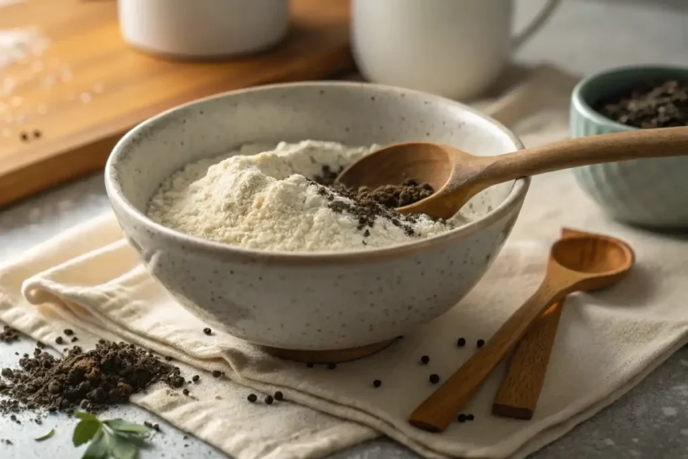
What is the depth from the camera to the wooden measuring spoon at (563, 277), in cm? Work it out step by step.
Opposite edges: (409, 423), (624, 241)
Physical span across the view ≈ 11.3 cm
Span in the image = √((624 - 409)² + (423 - 241)²) = 282 px
Focal length ≈ 1470 px
Depth = focal length · physical span / span in the image = 1470 · 11.3 / 282 = 58.9 cm
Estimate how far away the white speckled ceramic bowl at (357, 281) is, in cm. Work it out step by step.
Opposite edges: (104, 184), (530, 184)
Physical span across the view ≈ 15.7 cm
Span in the image = 530 - 104 = 426 px
Depth = focal length · physical span / span in the image = 1470 · 15.7 / 426 = 54.2 cm
